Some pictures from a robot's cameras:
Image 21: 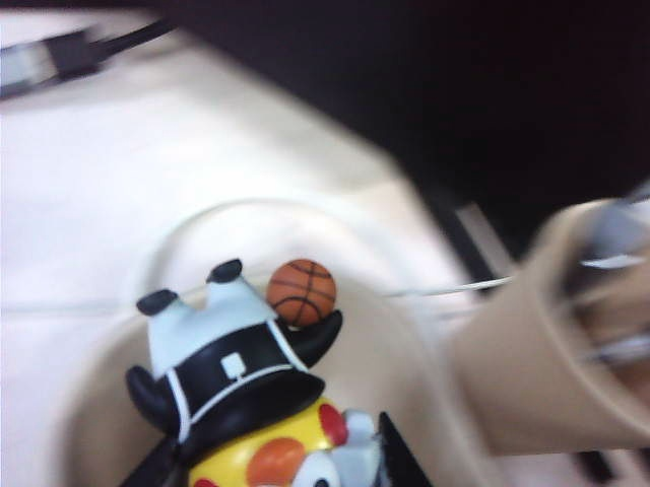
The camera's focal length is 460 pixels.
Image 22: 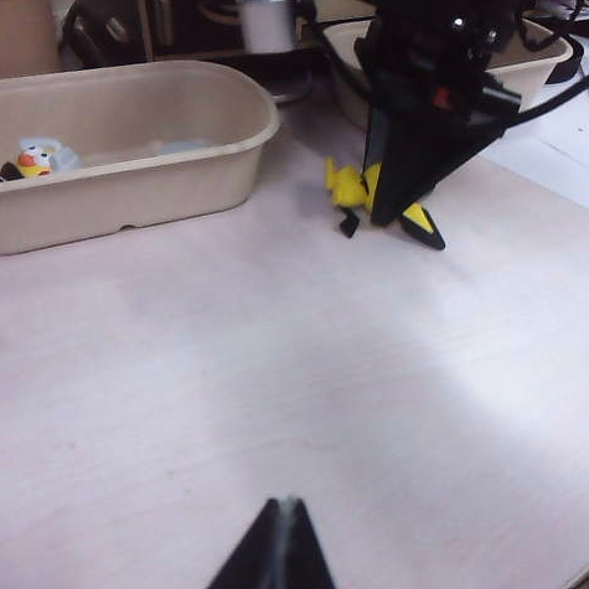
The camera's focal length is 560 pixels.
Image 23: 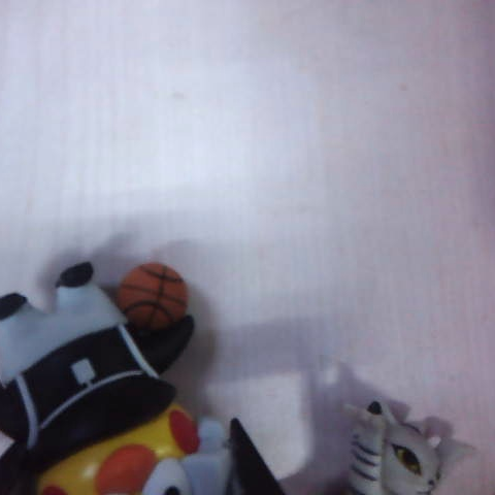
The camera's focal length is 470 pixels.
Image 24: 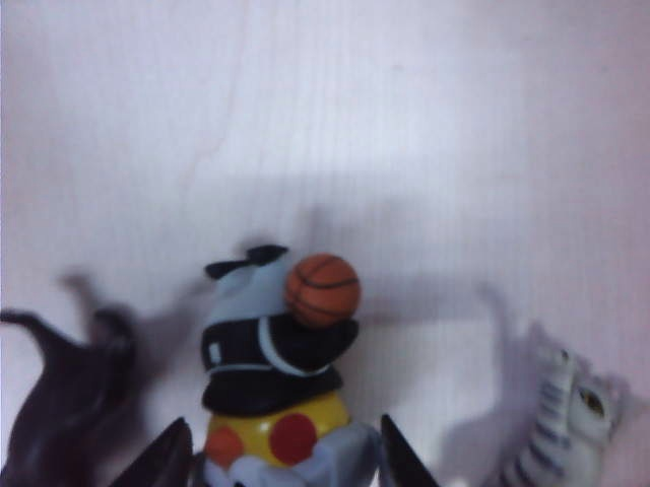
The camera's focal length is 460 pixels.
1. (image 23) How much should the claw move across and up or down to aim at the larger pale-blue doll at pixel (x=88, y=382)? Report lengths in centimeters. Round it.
1 cm to the left; 2 cm up
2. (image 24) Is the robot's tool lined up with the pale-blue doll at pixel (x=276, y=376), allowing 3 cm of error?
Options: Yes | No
Yes
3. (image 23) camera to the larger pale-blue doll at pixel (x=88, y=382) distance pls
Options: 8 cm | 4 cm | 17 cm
8 cm
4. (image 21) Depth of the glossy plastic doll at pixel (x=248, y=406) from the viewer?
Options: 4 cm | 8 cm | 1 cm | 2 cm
8 cm
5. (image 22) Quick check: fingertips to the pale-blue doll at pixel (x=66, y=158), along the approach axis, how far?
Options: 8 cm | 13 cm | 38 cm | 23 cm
23 cm
